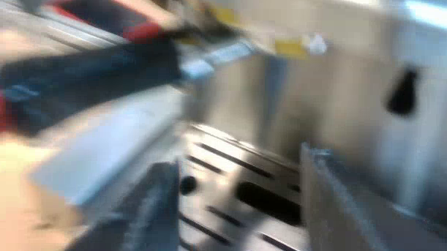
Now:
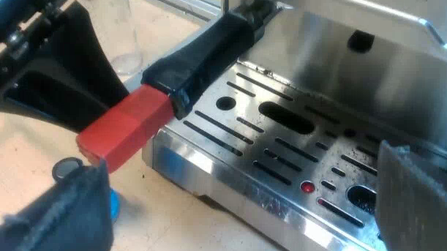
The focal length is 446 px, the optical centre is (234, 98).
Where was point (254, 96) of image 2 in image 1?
[222, 173]
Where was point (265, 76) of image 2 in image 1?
[235, 146]
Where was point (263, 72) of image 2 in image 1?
[231, 142]
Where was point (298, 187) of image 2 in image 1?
out of view
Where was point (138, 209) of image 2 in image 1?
out of view
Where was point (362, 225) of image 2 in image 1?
out of view
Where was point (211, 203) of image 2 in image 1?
out of view
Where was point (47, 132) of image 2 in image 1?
out of view
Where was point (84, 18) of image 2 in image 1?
out of view
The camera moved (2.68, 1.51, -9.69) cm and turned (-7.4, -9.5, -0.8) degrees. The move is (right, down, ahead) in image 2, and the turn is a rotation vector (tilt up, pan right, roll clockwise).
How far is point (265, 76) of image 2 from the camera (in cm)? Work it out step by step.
Same point in image 1: (235, 146)
Lens distortion: small
With the camera's turn undone = (235, 146) rotated by (7.4, 9.5, 0.8) degrees = (309, 89)
Parallax in x = 309 - 265 = 44 px
Pixels from centre = 309 - 234 = 75 px
Depth = (focal length * move right - pixels from centre * move ahead) / parallax = (446 * 2.68 - 75 * (-9.69)) / 44 = (1195.28 - (-726.75)) / 44 = 1922.03 / 44 = 43.7 cm
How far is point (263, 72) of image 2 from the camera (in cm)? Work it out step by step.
Same point in image 1: (231, 142)
Lens distortion: small
With the camera's turn undone = (231, 142) rotated by (7.4, 9.5, 0.8) degrees = (305, 85)
Parallax in x = 305 - 263 = 42 px
Pixels from centre = 305 - 234 = 71 px
Depth = (focal length * move right - pixels from centre * move ahead) / parallax = (446 * 2.68 - 71 * (-9.69)) / 42 = (1195.28 - (-687.99)) / 42 = 1883.27 / 42 = 44.8 cm
